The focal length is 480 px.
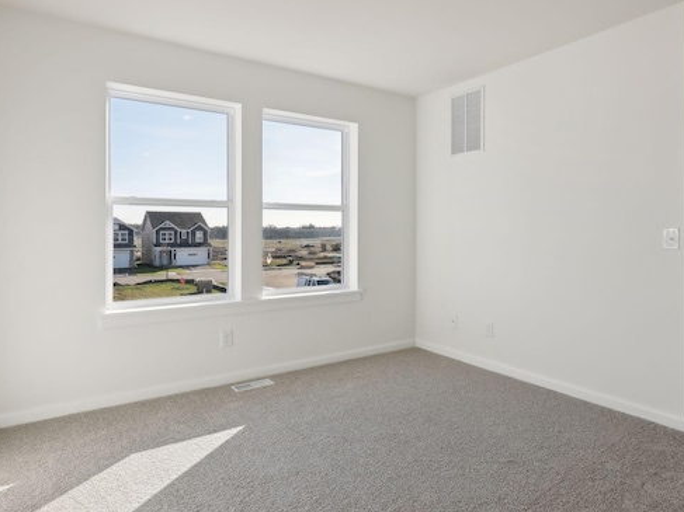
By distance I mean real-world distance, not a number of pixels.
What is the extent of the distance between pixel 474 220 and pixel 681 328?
1.81 metres

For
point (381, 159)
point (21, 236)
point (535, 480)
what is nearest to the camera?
point (535, 480)

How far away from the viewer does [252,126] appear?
3.86m

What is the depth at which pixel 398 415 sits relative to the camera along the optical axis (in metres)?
3.11

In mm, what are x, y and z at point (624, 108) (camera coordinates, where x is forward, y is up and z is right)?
(2977, 963, 1846)

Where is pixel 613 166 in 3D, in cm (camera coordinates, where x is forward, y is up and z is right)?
(307, 60, 182)

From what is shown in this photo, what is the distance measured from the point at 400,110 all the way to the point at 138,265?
2.78 metres

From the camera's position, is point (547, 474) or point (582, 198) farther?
point (582, 198)

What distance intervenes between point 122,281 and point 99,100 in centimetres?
125

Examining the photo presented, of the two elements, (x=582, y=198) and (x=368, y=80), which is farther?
(x=368, y=80)

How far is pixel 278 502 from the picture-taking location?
2.19m

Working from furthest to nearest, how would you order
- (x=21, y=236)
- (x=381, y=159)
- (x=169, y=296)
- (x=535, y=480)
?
(x=381, y=159)
(x=169, y=296)
(x=21, y=236)
(x=535, y=480)

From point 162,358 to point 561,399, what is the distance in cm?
286

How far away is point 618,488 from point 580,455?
33 centimetres

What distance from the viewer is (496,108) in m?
3.89

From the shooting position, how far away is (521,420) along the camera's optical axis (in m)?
2.98

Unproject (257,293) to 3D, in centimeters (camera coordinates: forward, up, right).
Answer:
(395, -31, -68)

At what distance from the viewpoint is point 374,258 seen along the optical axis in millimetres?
4586

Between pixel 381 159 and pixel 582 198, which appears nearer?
pixel 582 198

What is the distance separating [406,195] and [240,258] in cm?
182

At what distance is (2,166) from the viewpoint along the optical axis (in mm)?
2993

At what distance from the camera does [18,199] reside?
3.05m

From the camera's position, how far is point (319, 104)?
4173 mm
